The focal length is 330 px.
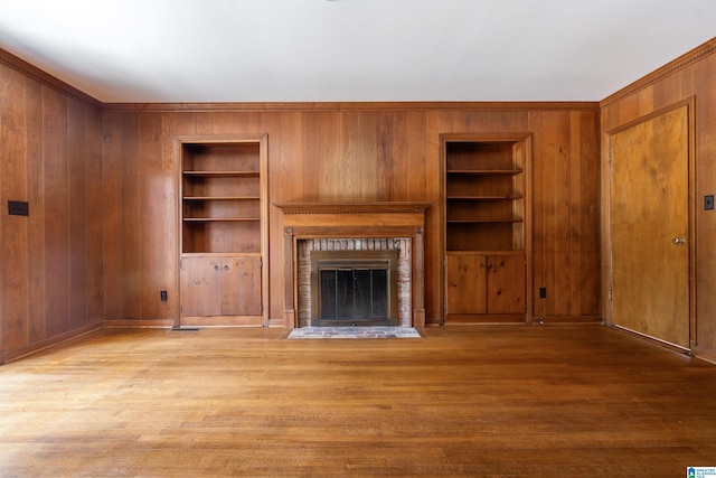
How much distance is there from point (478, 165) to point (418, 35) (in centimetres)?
192

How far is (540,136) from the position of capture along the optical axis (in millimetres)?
3686

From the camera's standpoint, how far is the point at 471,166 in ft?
12.8

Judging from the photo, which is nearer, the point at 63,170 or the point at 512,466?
the point at 512,466

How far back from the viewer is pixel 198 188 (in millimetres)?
3906

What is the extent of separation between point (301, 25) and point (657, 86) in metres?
3.18

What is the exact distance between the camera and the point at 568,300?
146 inches

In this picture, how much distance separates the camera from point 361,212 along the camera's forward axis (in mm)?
3516

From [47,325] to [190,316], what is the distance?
1164 millimetres

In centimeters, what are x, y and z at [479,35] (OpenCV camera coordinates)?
(88, -147, 239)

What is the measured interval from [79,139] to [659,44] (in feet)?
17.1

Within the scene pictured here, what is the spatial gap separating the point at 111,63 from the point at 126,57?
8.3 inches

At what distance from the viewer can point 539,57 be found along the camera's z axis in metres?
2.70

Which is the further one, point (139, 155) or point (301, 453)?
point (139, 155)

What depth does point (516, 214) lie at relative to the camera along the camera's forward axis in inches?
152

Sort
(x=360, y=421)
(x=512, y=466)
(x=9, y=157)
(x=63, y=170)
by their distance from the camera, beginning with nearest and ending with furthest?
(x=512, y=466) < (x=360, y=421) < (x=9, y=157) < (x=63, y=170)

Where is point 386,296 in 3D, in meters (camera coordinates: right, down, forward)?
(0.31, 0.62, 3.59)

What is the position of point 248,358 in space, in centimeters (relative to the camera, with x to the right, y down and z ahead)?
(-89, 98, 269)

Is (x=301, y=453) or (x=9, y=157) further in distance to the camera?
(x=9, y=157)

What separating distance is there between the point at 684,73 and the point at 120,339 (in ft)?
18.2

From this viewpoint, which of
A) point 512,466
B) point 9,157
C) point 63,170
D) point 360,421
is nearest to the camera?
point 512,466

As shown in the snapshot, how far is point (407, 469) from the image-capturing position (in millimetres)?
1404

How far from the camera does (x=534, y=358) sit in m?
2.64
